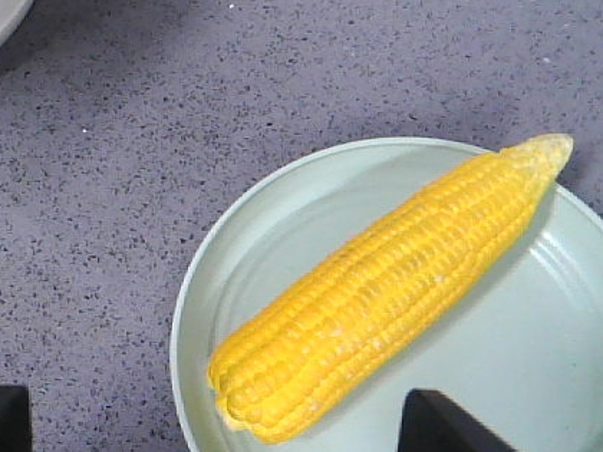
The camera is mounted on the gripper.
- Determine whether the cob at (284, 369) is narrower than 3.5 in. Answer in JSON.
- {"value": true}
